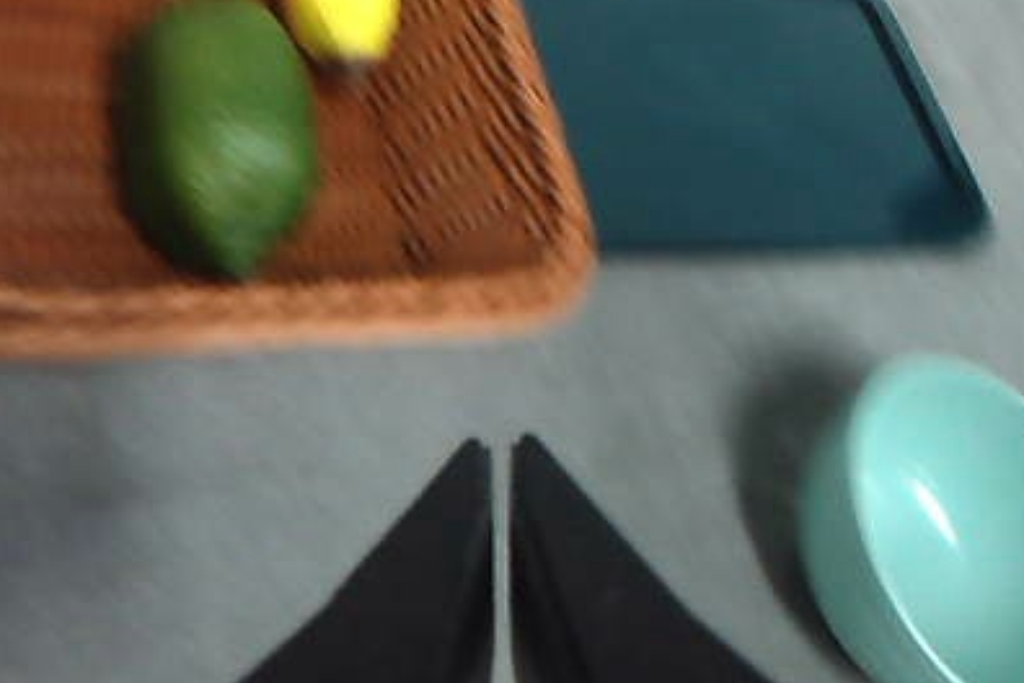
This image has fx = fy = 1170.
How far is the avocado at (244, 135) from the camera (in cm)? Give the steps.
Real size ≈ 5.7 cm
Endpoints: (117, 142), (316, 132)
Size in pixels = sqrt((316 - 117)^2 + (142 - 132)^2) = 199 px
Depth = focal length * real size / size in pixels = 1170 * 5.7 / 199 = 33.5 cm
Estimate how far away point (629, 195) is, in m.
0.458
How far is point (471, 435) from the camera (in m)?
0.370
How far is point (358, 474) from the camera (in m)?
0.344
